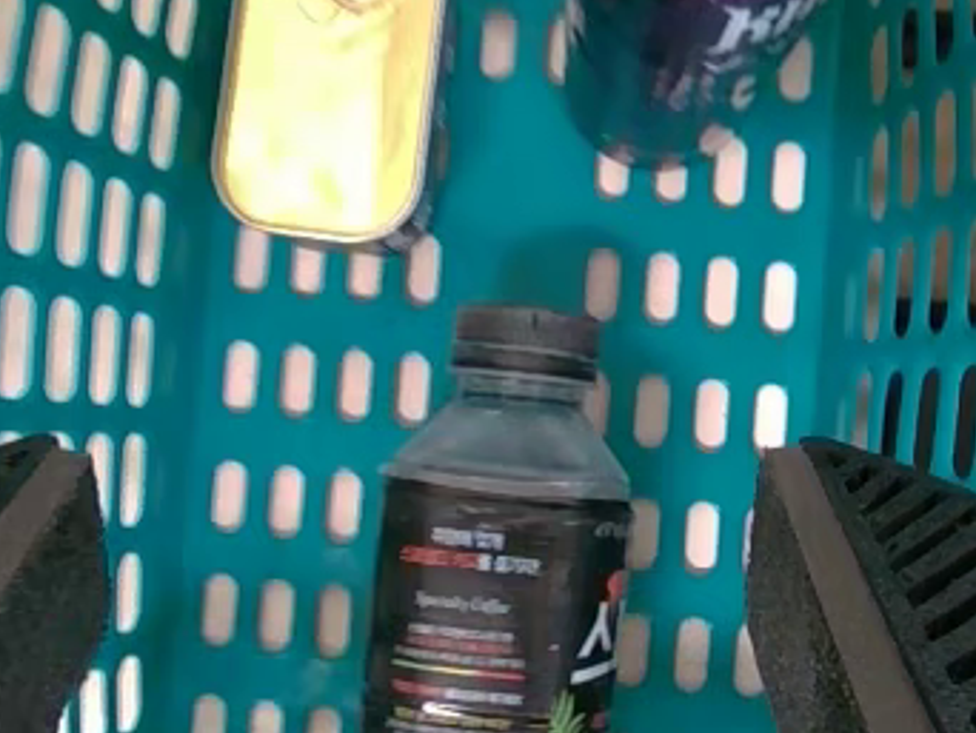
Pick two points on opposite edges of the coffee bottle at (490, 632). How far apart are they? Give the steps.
True span ~ 6.0 cm
Endpoints: (372, 622), (614, 643)
Span in the image = sqrt((614 - 372)**2 + (643 - 622)**2) = 243 px
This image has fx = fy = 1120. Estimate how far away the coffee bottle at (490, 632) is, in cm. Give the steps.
Depth = focal length * true span / span in the image = 1120 * 6.0 / 243 = 27.7 cm
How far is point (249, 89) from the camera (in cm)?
29.8
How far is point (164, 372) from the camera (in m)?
0.329
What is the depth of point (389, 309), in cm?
34.5
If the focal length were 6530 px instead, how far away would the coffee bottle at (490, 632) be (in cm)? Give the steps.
Depth = focal length * true span / span in the image = 6530 * 6.0 / 243 = 161.2 cm
